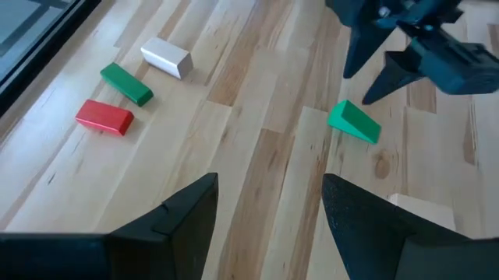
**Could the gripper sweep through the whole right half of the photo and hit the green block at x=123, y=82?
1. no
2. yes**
1. no

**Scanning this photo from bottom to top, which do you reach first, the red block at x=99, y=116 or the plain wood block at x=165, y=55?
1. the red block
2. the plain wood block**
1. the red block

